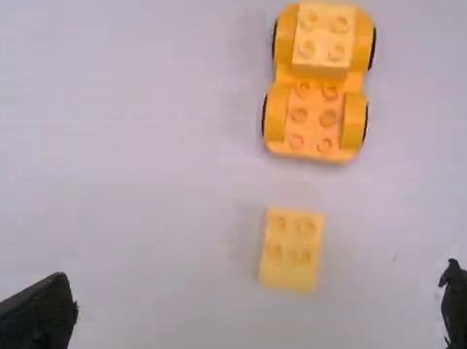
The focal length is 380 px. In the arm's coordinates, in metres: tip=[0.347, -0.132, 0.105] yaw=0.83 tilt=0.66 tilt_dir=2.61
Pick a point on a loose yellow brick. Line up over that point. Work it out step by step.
Loose yellow brick: at (289, 250)
Where the gripper would land: (293, 256)
Offset right in the image ≈ -0.001 m
Offset up in the image ≈ 0.003 m
Image right, in the arm's axes = (cos(yaw), sin(yaw)) = (cos(0.83), sin(0.83)) = (0.675, 0.738)
Image up, in the arm's axes = (-sin(yaw), cos(yaw)) = (-0.738, 0.675)
Move = offset right × image right + offset up × image up = -0.001 × (0.675, 0.738) + 0.003 × (-0.738, 0.675) = (-0.003, 0.001) m
Goal = tip + move = (0.347, -0.132) + (-0.003, 0.001) = (0.344, -0.131) m
Distance to move = √((-0.003)² + 0.001²) = 0.003 m
Already lined up (within 0.02 m)? 0.003 < 0.02, so yes
